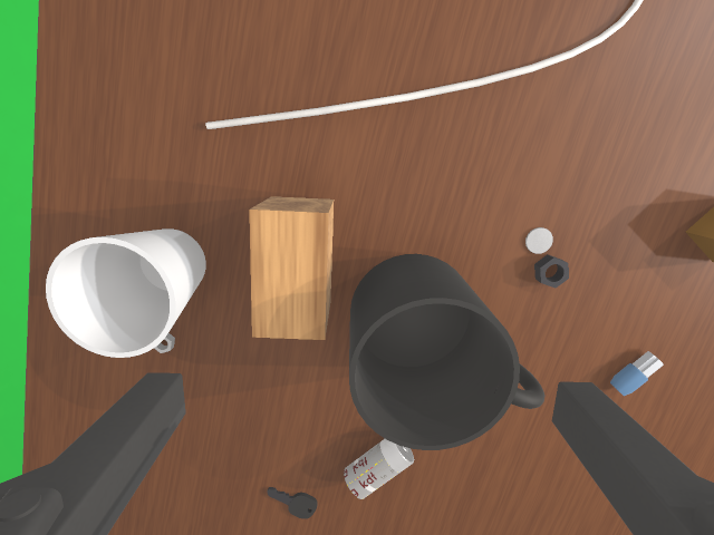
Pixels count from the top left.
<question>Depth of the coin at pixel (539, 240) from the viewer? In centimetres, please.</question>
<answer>Approx. 29.3 cm.</answer>
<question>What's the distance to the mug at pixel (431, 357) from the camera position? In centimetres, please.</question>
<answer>Approx. 31.4 cm.</answer>
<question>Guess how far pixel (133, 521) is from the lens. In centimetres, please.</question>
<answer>Approx. 35.8 cm.</answer>
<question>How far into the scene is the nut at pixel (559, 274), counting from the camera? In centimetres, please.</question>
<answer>Approx. 29.6 cm.</answer>
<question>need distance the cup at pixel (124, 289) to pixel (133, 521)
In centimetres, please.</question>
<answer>Approx. 22.0 cm.</answer>
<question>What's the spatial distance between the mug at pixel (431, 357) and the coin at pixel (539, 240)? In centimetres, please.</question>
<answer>Approx. 11.3 cm.</answer>
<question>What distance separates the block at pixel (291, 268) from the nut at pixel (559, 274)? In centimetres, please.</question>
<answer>Approx. 18.8 cm.</answer>
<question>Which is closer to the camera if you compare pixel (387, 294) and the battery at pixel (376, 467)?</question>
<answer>Pixel (387, 294).</answer>
